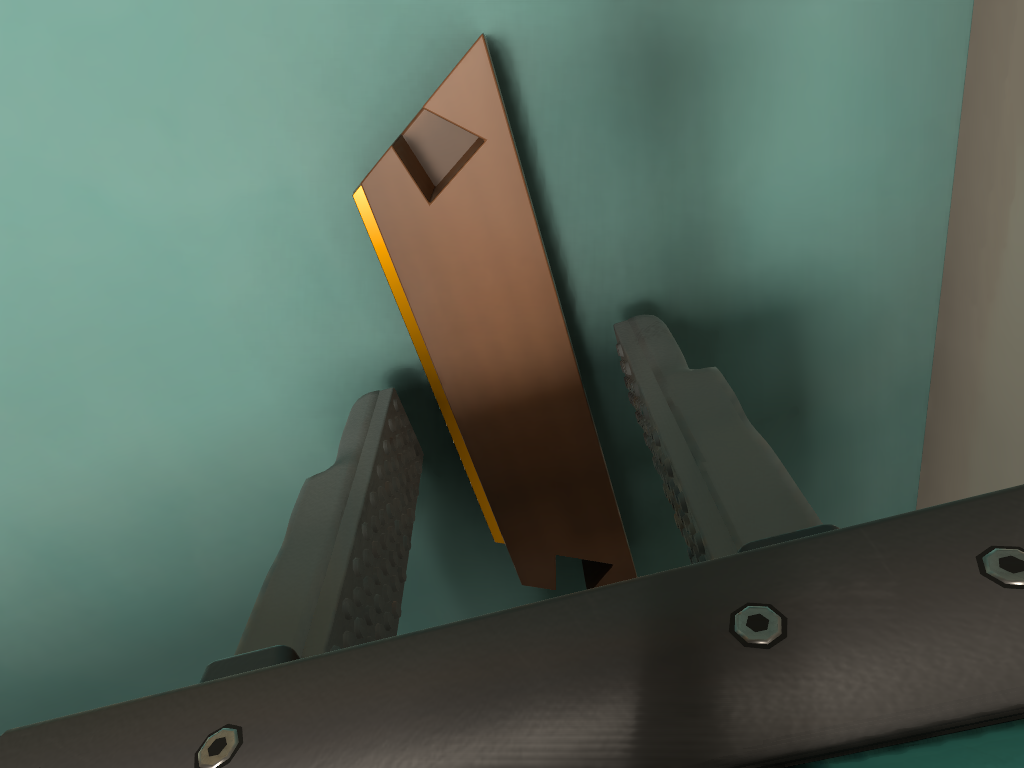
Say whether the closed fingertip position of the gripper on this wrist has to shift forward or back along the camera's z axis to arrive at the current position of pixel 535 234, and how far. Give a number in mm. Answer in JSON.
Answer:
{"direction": "back", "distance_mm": 22}

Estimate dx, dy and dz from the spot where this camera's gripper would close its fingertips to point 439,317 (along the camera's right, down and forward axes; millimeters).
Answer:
(-16, -16, -14)

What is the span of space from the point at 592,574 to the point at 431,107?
0.124 metres

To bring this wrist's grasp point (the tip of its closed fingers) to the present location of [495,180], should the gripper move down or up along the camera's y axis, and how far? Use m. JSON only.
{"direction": "up", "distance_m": 0.040}

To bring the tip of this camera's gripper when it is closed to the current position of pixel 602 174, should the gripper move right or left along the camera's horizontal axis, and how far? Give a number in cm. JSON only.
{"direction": "right", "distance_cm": 2.0}

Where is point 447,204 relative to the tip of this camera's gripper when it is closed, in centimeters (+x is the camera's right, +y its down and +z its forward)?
(-1.3, -3.6, -2.5)

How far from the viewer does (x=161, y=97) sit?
137 mm

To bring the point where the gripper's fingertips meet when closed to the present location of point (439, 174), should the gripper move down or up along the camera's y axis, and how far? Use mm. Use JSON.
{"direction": "up", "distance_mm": 46}

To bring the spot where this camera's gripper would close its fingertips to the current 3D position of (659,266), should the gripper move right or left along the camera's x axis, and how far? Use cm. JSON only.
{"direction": "right", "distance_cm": 3.5}

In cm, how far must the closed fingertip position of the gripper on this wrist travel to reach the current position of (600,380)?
3.0

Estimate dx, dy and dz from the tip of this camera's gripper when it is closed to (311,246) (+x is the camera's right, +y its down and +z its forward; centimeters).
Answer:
(-4.7, -3.4, 0.0)

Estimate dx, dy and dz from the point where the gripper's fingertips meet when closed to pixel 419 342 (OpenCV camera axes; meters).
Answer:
(-0.022, -0.012, 0.005)

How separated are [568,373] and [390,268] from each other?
4.6 cm

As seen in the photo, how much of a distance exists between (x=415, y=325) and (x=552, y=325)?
35mm

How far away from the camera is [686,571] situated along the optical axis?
0.063 meters

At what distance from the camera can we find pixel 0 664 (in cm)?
21.6

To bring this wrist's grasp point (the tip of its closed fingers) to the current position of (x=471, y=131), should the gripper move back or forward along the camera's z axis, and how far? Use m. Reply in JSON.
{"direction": "back", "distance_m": 0.031}

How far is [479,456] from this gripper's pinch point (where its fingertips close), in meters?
0.018

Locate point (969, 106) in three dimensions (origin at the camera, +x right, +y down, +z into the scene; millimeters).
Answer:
(109, -66, 158)

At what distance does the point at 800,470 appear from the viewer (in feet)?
0.616
